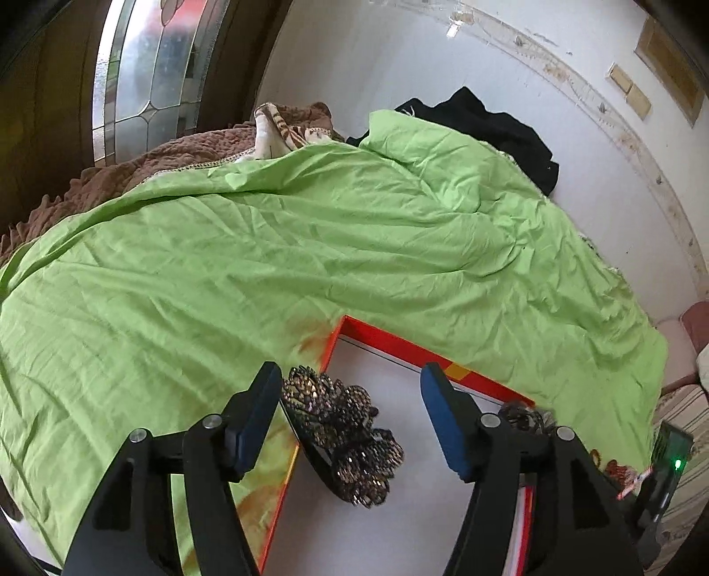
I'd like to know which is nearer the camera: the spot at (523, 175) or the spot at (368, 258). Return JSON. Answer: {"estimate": "spot at (368, 258)"}
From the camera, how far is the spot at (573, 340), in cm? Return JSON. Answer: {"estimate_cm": 42.8}
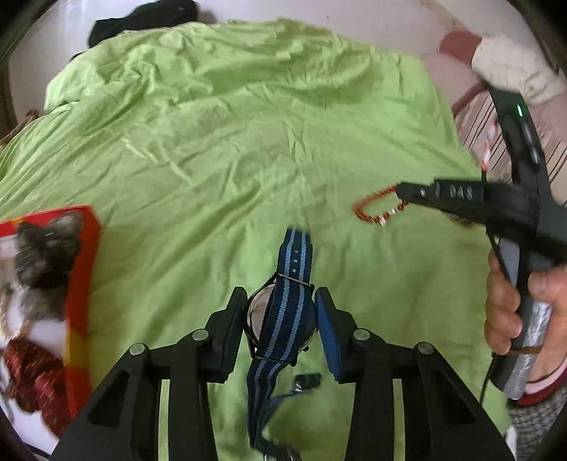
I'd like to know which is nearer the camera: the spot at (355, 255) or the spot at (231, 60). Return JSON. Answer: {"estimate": "spot at (355, 255)"}
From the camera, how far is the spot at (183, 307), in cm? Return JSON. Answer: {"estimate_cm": 14.2}
